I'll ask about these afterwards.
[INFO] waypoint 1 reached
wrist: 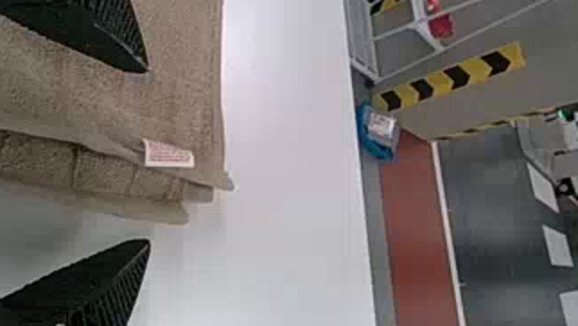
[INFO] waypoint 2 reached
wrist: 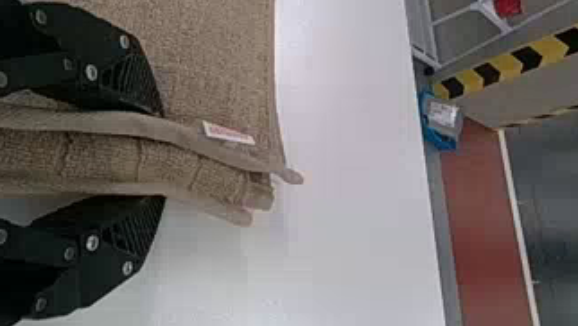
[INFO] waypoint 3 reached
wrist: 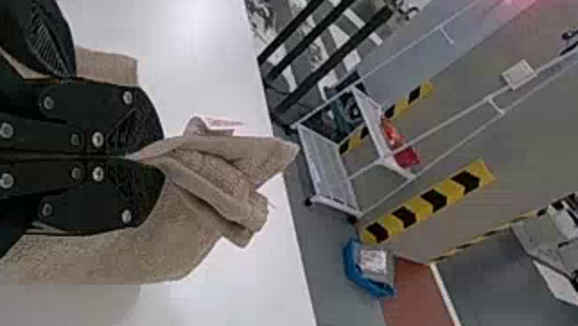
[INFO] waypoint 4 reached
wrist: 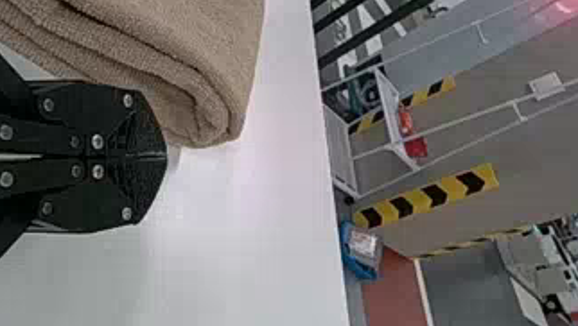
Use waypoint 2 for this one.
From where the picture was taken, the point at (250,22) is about 0.27 m away.
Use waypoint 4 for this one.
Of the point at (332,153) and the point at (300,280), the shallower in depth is the point at (300,280).
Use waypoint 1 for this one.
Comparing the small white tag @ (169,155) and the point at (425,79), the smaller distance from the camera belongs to the small white tag @ (169,155).
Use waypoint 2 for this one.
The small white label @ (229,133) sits 0.23 m from the camera.
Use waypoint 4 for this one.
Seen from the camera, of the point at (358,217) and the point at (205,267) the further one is the point at (358,217).
